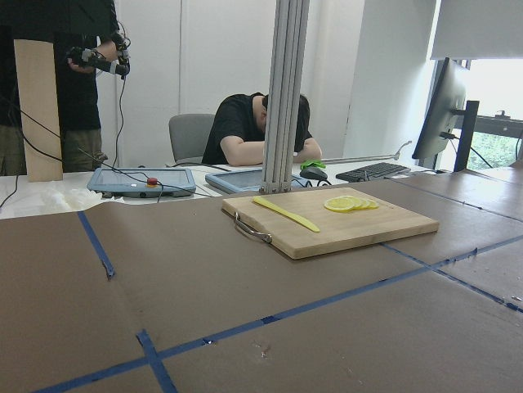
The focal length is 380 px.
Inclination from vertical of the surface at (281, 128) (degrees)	1
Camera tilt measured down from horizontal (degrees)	17
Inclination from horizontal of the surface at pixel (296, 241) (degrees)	1
